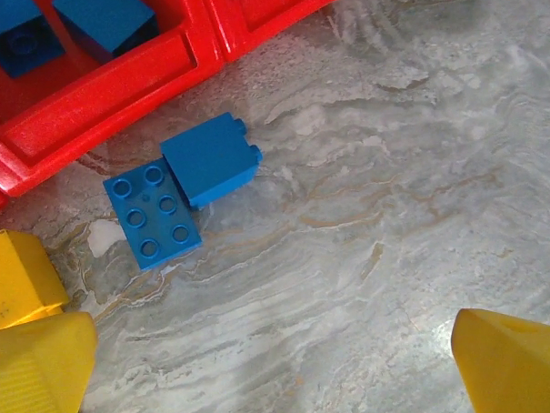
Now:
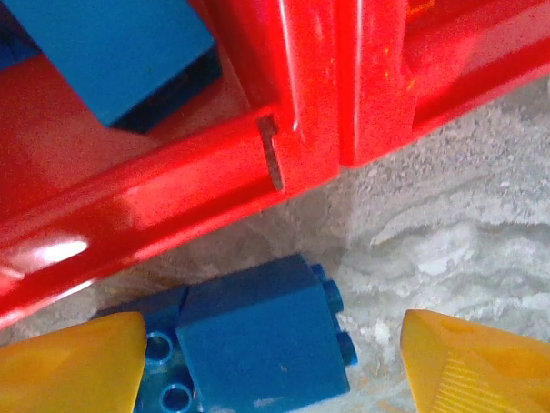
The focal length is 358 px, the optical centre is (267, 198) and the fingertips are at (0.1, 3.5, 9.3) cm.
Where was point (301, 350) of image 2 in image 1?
[230, 148]
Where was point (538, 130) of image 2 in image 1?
[337, 53]
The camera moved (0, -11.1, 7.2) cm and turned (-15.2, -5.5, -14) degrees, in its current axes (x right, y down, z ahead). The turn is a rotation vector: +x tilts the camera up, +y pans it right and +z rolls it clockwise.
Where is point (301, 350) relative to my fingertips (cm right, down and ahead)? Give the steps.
In image 1: (230, 148)
Lens distortion: small
With the camera's turn undone = (230, 148) rotated by (15.2, 5.5, 14) degrees = (289, 42)
Parallax in y = 42 - 350 = -308 px
Pixels from centre = 42 - 198 = -156 px
Depth = (focal length × move down - pixels from centre × move ahead) / parallax = (358 × (-11.1) - (-156) × 7.2) / (-308) = (-3973.8 - (-1123.2)) / (-308) = -2850.6 / (-308) = 9.3 cm
Right of the camera = (x - centre x) × depth / focal length = (301 - 267) × 9.3 / 358 = 0.9 cm
Down from the camera = (y - centre y) × depth / focal length = (350 - 198) × 9.3 / 358 = 3.9 cm
Offset = (right, down, depth) - fingertips = (0.9, 3.9, 9.3) - (0.1, 3.5, 9.3) = (0.8, 0.4, 0.0) cm
Between the fingers? yes
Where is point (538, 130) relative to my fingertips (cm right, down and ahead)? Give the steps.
In image 1: (337, 53)
Lens distortion: small
With the camera's turn undone = (337, 53) rotated by (15.2, 5.5, 14) degrees = (440, -48)
Parallax in y = -48 - 130 = -178 px
Pixels from centre = -48 - 198 = -246 px
Depth = (focal length × move down - pixels from centre × move ahead) / parallax = (358 × (-11.1) - (-246) × 7.2) / (-178) = (-3973.8 - (-1771.2)) / (-178) = -2202.6 / (-178) = 12.4 cm
Right of the camera ≈ 9.6 cm
Down from the camera ≈ -2.4 cm
Offset = (right, down, depth) - fingertips = (9.6, -2.4, 12.4) - (0.1, 3.5, 9.3) = (9.5, -5.9, 3.1) cm
Between the fingers? no
